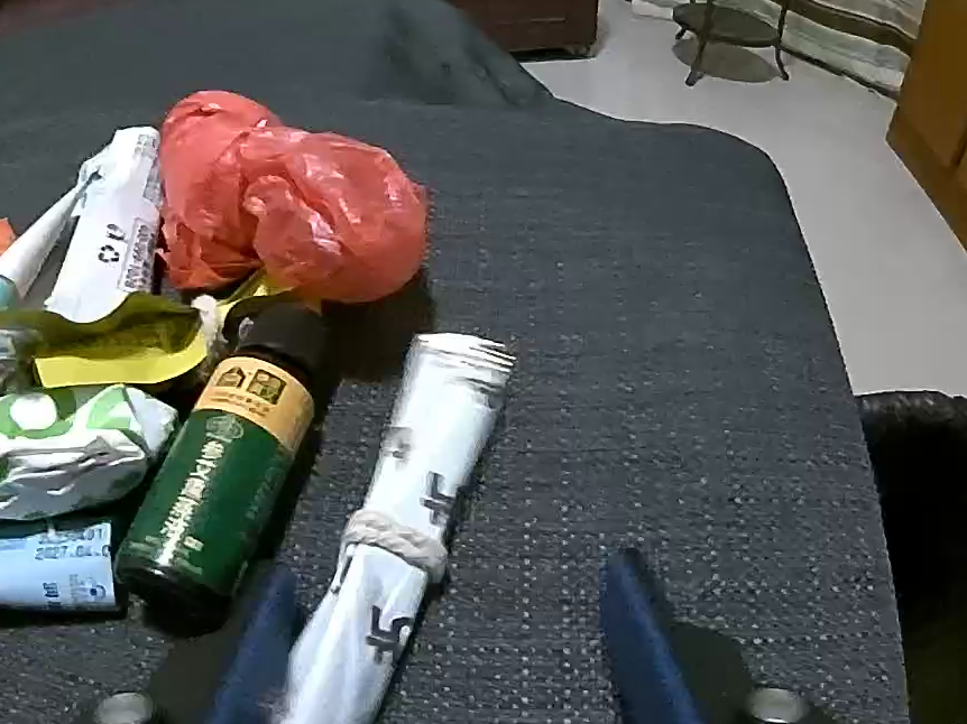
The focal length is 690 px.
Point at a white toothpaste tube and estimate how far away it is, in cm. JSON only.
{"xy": [452, 391], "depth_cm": 13.4}
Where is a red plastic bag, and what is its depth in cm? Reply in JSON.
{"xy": [322, 209], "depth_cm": 14.5}
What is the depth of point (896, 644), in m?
0.109
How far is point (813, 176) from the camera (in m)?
1.266
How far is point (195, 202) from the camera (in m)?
0.156
